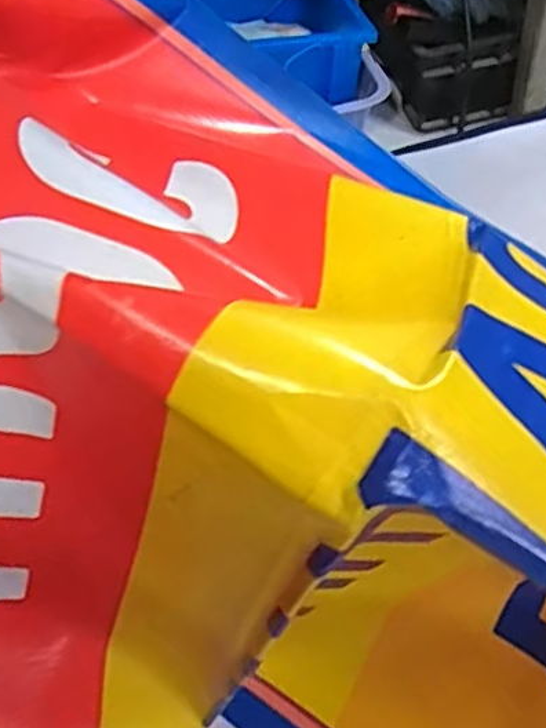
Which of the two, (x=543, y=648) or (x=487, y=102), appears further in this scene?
(x=487, y=102)

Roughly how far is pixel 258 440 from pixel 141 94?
12.26 inches

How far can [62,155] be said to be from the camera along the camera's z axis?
354 mm

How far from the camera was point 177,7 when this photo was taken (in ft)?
1.604

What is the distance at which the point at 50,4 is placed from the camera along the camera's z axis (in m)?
0.424

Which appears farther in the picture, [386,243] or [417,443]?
[386,243]

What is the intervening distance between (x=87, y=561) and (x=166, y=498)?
0.324 feet

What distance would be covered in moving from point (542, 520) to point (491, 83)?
30.16 inches

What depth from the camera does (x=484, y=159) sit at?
0.872 m

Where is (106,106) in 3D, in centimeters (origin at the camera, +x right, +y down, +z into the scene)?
(-10.4, -16.1, 48.2)

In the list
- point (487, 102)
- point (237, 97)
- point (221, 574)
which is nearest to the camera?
point (221, 574)

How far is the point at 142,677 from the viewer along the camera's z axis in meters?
0.452

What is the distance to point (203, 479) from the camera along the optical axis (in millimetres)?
299

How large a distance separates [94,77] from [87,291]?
261 millimetres

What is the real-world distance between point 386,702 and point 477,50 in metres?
0.666

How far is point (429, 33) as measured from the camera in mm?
840

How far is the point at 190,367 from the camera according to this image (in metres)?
0.251

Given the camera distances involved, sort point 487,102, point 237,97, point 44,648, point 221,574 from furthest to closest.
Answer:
point 487,102 > point 237,97 > point 44,648 > point 221,574

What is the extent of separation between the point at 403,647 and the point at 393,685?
0.081 feet

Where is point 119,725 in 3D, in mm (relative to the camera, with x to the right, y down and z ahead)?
(-84, 194, 477)

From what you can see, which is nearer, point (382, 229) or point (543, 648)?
point (382, 229)

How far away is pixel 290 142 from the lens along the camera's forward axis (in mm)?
528

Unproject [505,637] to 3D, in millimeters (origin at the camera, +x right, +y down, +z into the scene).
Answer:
(142, 163, 523)
